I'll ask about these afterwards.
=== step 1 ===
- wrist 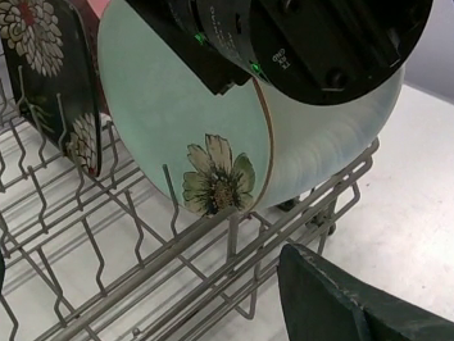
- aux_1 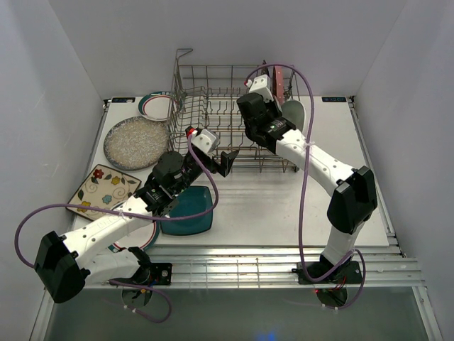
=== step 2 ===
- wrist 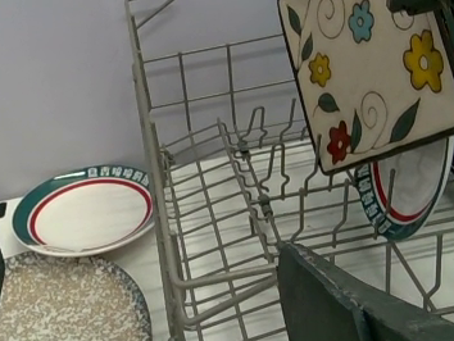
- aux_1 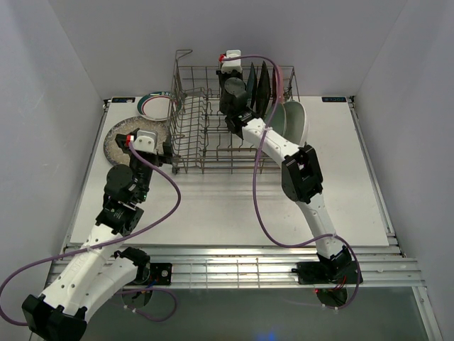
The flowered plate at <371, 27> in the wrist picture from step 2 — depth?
459mm
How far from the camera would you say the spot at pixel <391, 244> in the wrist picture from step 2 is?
529mm
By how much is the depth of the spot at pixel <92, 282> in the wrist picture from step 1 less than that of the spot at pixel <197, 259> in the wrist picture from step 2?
89mm
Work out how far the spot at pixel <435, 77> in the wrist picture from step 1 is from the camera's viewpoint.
741mm
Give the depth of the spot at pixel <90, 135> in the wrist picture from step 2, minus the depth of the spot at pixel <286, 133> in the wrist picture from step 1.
284mm
